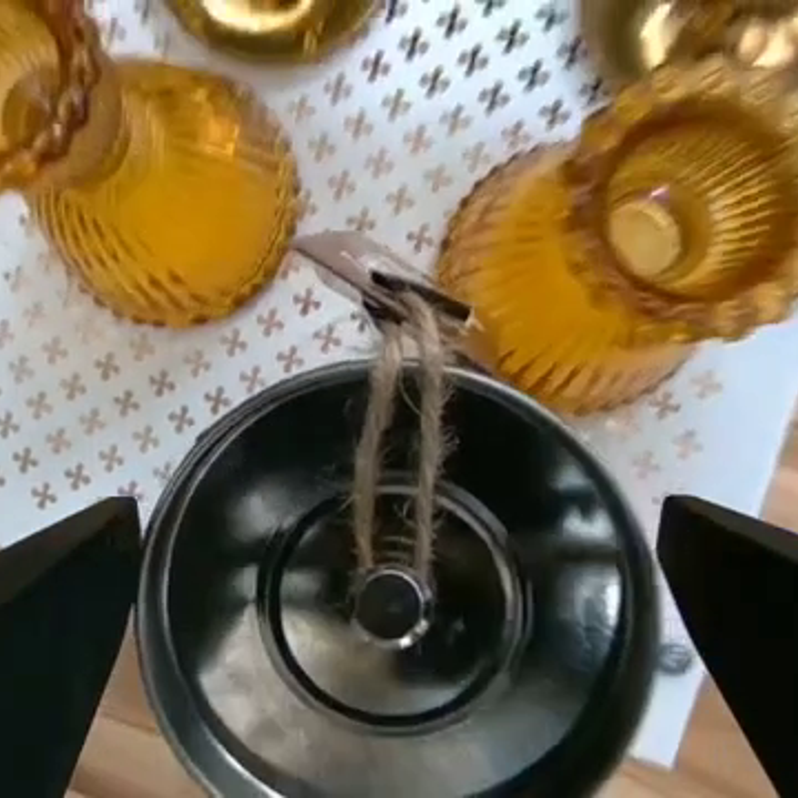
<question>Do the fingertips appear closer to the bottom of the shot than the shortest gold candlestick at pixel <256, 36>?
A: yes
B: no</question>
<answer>A</answer>
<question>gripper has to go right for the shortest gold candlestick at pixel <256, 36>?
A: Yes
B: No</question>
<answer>B</answer>
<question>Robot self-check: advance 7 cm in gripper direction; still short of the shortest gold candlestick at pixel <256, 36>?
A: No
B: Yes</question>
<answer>B</answer>
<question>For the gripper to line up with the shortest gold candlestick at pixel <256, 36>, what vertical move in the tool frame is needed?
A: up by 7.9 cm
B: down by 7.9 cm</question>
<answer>A</answer>
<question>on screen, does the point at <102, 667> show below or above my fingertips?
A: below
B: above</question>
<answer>A</answer>
